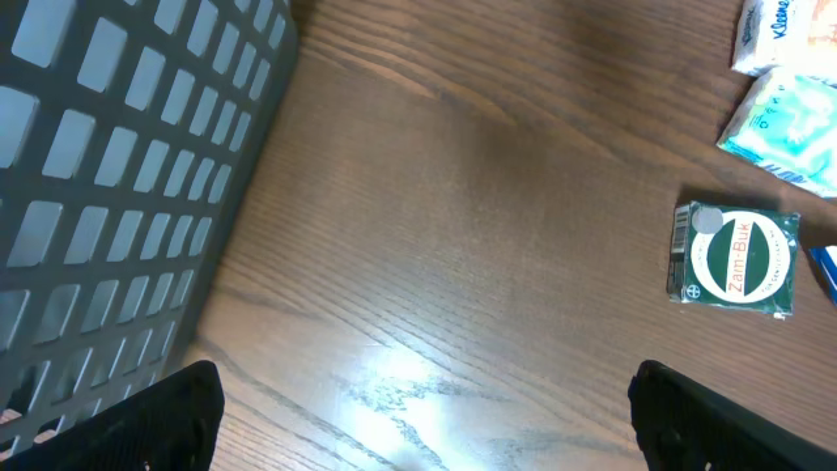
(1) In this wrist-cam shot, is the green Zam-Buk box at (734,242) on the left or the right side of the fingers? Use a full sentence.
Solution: To bring the tool in line with the green Zam-Buk box at (734,242), nudge it right.
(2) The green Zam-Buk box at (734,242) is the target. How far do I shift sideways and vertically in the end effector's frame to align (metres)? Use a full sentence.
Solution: The gripper should go 0.191 metres to the right and 0.044 metres down.
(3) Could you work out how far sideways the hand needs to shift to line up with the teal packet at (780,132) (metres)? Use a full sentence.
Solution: Laterally, the teal packet at (780,132) lies away from the gripper tips by 0.216 metres to the right.
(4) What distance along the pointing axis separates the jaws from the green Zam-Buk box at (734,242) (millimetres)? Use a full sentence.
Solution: Along where the gripper points, the separation between its tips and the green Zam-Buk box at (734,242) is 158 millimetres.
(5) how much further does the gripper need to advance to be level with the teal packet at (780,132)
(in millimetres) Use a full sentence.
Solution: Projected onto the approach axis, the distance from the fingertips to the teal packet at (780,132) comes to 184 millimetres.
